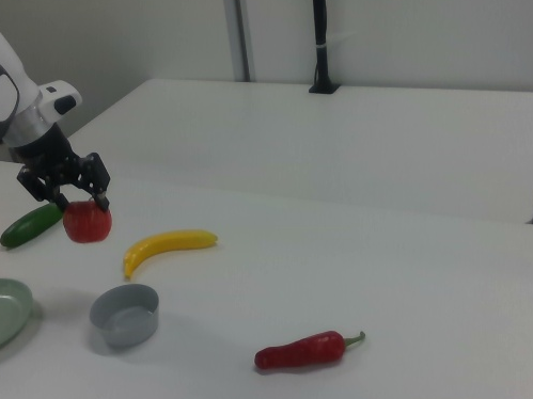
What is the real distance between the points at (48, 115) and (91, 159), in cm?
9.5
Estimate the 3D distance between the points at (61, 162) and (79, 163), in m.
0.027
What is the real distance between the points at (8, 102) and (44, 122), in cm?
9.7
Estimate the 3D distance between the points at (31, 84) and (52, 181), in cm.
16.8
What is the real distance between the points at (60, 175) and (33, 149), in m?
0.069
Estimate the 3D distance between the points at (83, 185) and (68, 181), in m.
0.024
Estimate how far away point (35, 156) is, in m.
0.958
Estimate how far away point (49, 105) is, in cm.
93.2
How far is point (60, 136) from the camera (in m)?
0.975
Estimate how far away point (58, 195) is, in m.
1.069
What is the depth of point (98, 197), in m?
1.048
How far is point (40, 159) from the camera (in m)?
0.962
